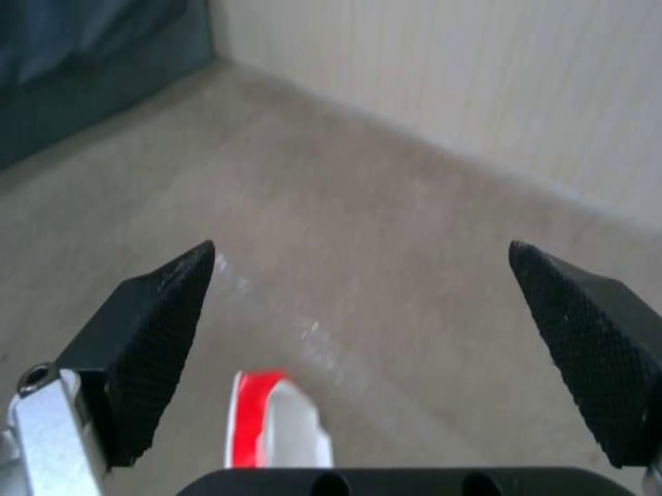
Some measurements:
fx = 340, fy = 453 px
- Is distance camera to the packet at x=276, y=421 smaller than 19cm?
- No.
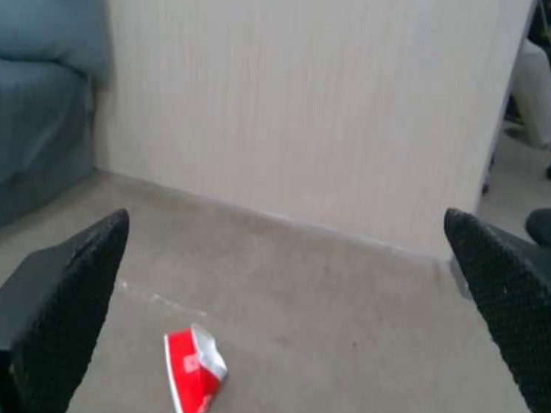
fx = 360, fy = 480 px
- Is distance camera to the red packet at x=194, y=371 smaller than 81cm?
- Yes.
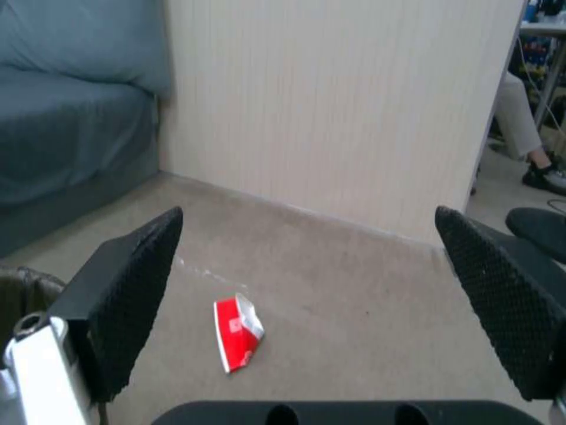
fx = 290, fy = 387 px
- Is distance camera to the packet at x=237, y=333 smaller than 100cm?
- Yes.
